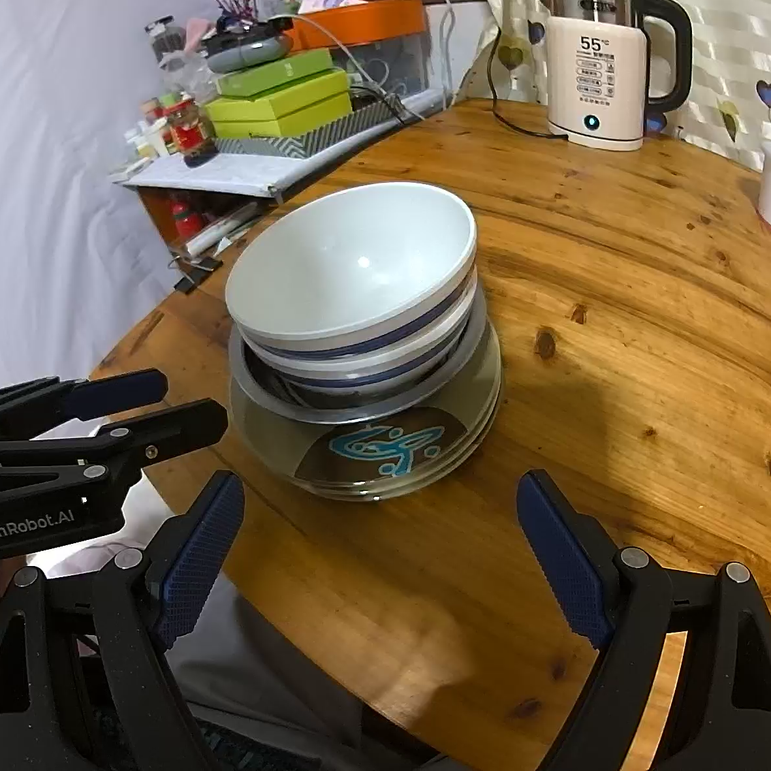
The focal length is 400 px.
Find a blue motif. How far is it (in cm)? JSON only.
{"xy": [365, 445], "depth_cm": 18.2}
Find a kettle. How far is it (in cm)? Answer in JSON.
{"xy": [615, 103], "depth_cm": 35.5}
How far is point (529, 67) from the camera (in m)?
0.539
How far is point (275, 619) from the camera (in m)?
0.164
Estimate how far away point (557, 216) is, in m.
0.321
